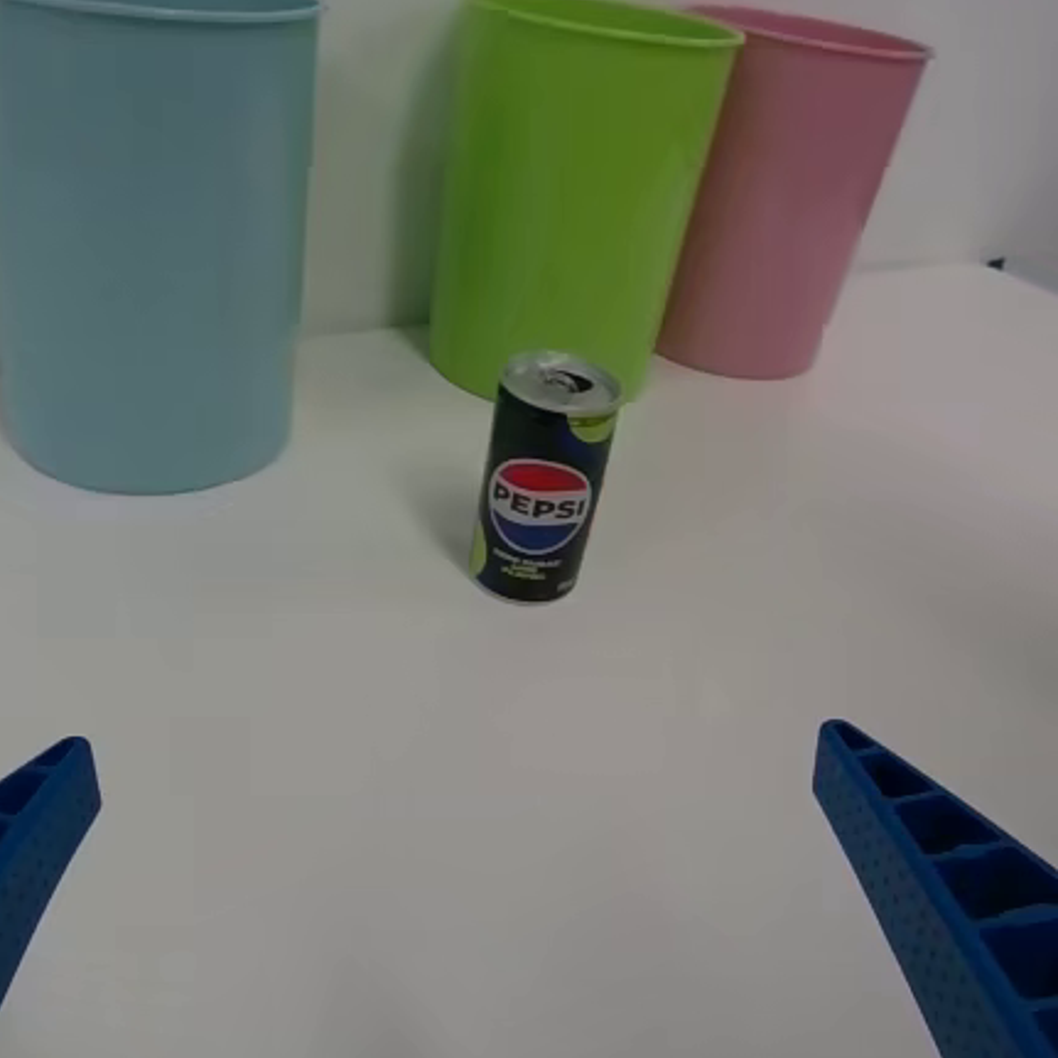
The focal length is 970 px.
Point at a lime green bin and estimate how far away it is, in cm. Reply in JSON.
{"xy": [570, 190], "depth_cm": 53.2}
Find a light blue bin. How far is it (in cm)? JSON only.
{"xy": [133, 217], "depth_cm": 40.5}
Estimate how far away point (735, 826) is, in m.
0.341
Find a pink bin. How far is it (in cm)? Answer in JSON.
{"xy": [786, 190], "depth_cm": 61.8}
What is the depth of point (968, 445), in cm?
64.4
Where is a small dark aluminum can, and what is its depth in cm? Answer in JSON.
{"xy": [546, 477], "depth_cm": 40.4}
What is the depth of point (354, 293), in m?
0.659
